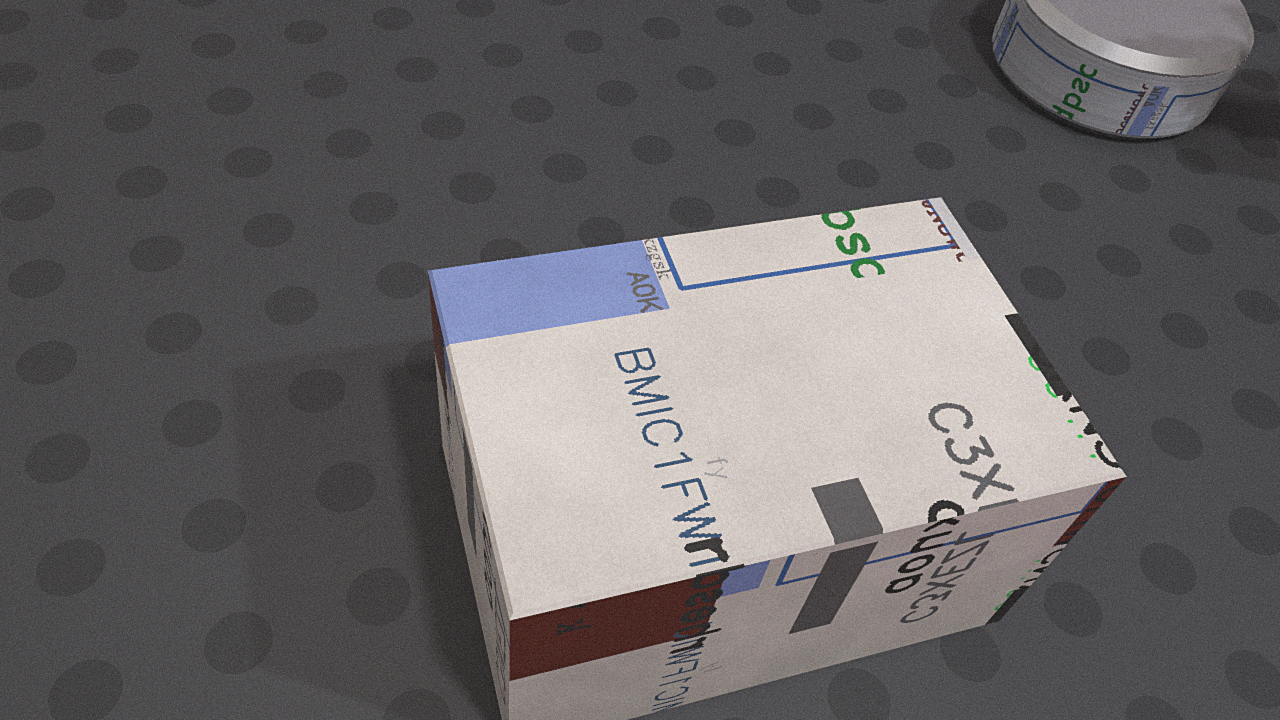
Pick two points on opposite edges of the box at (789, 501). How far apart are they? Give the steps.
Physical size ≈ 10.1 cm
Edges: (750, 224), (814, 669)
Size in pixels = √((814 − 750)² + (669 − 224)²) = 450 px
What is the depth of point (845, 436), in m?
0.197
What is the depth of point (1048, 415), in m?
0.205
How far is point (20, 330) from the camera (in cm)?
27.5
